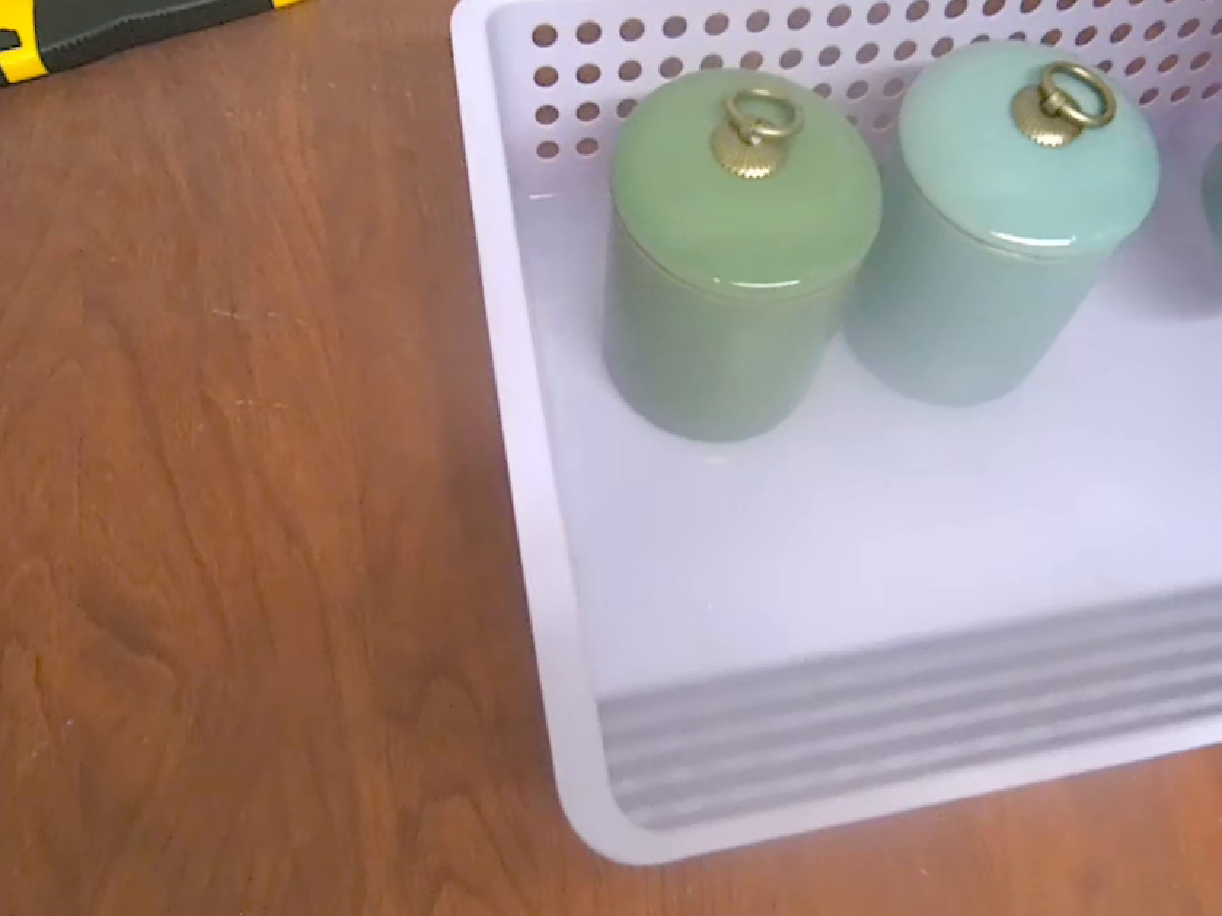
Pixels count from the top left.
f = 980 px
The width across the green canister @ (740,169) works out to 0.072 m.
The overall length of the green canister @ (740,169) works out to 0.109 m.
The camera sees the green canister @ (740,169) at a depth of 0.274 m.
